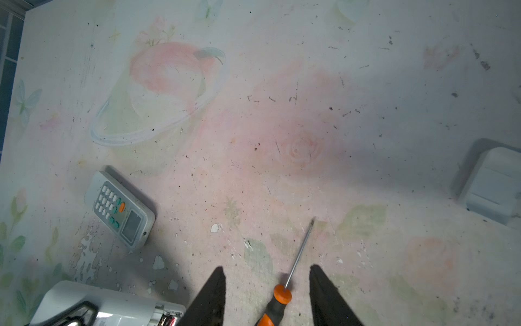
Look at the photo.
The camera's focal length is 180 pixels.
Input: Suppose the image were accidentally flipped left-to-right. On which side of centre would the white remote control then be, left or right?
A. right
B. left
Output: A
Input: Would the horizontal pixel coordinate of the centre be larger than that of the white remote control?
A. yes
B. no
Output: A
